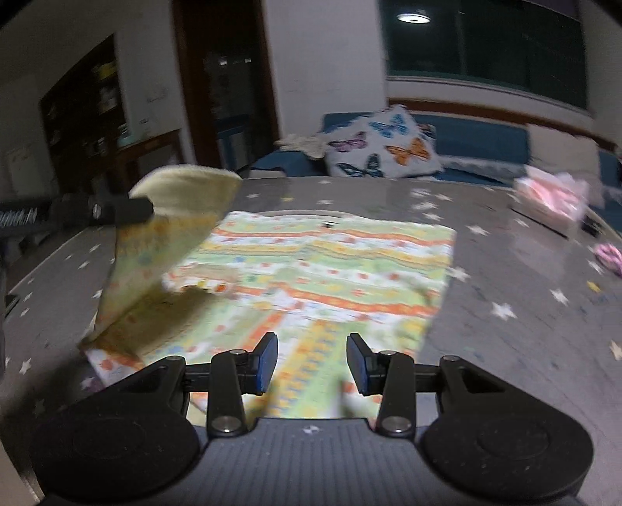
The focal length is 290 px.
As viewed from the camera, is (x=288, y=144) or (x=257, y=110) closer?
(x=288, y=144)

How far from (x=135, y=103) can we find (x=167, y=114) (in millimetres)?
481

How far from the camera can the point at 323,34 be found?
1.493m

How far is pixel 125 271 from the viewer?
0.574ft

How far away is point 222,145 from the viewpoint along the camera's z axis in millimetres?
2911

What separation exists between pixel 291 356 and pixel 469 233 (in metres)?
0.296

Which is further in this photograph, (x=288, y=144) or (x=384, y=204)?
(x=288, y=144)

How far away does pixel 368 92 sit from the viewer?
1681mm

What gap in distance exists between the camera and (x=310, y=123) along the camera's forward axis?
6.283 feet

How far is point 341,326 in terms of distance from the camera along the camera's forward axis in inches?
9.17

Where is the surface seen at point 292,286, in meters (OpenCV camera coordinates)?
(-0.018, 0.017, 0.298)

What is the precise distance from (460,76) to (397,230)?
251.8cm

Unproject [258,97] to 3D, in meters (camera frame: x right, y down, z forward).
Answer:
(-0.751, -2.484, 3.598)

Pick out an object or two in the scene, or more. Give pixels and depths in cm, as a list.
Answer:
- blue sofa [478, 136]: 147.4 cm
- striped patterned garment [330, 273]: 31.3 cm
- grey star-print bed [505, 273]: 27.6 cm
- butterfly pillow [383, 150]: 142.6 cm

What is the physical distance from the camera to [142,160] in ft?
8.114

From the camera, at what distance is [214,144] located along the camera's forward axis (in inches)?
97.41

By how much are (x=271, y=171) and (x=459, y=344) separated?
1.248 meters

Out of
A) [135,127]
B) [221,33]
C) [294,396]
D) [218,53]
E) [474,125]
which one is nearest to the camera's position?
[294,396]
